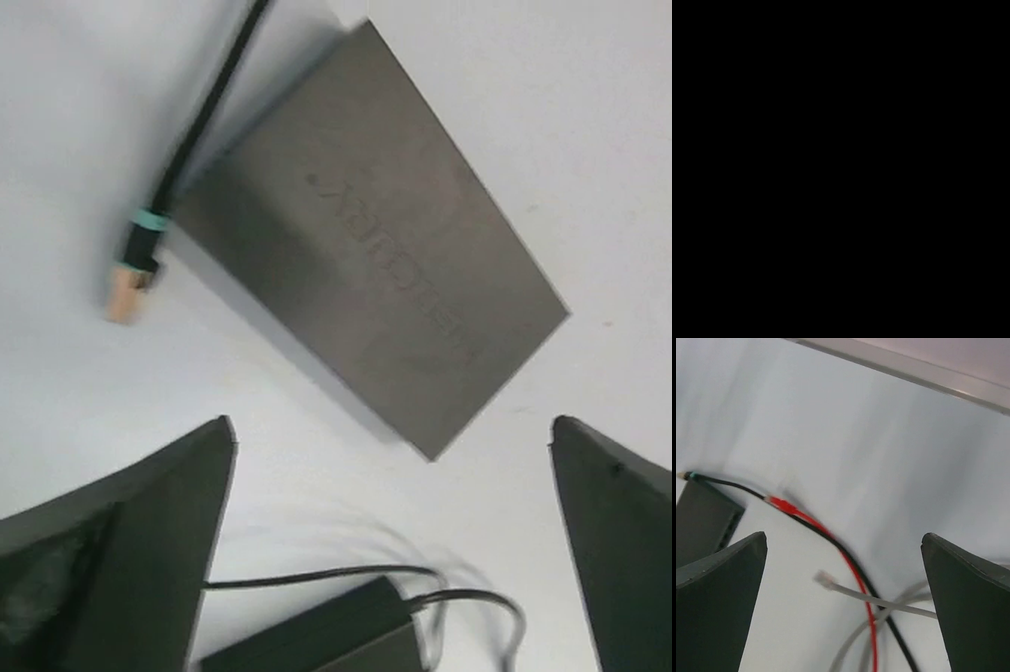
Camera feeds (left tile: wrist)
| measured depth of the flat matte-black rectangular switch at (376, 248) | 23.3 centimetres |
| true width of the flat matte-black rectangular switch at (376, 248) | 9.9 centimetres |
